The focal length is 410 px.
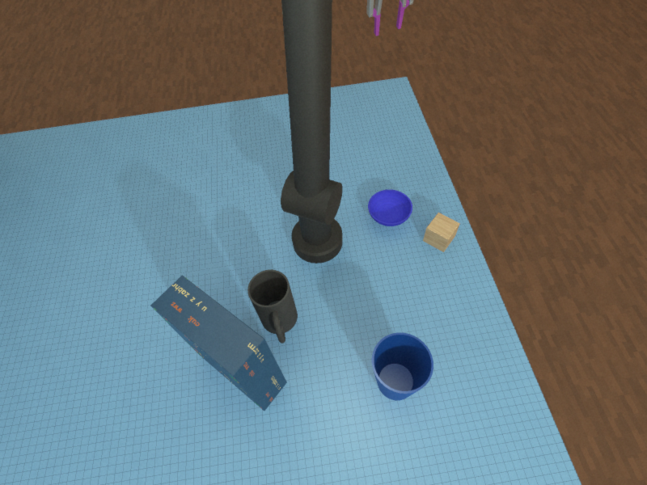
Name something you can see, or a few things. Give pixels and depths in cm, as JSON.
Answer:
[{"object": "bowl", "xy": [390, 208], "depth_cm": 84.8}, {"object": "box", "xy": [222, 340], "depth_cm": 49.8}, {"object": "cup", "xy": [401, 365], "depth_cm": 67.0}, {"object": "mug", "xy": [271, 293], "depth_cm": 71.9}]

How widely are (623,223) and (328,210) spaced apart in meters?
1.523

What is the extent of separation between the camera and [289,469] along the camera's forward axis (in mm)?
601

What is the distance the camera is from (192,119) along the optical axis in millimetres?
1046

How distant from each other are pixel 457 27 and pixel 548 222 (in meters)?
1.459

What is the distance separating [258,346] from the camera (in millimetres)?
492

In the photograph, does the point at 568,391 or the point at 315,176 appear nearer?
the point at 315,176

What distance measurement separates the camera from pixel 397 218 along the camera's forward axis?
0.832 meters

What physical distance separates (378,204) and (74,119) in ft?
6.732

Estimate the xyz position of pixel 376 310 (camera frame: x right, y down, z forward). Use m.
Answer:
(0.095, 0.123, 0.729)

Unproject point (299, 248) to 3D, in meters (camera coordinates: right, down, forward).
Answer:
(-0.045, 0.011, 0.771)

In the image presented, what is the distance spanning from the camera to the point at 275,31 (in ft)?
8.322

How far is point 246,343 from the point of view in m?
0.494

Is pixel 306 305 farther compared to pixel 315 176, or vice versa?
pixel 306 305

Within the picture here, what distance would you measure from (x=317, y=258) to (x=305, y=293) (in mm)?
69

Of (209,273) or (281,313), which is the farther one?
(209,273)

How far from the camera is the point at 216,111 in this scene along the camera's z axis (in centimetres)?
105.8

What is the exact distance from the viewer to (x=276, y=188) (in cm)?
90.1
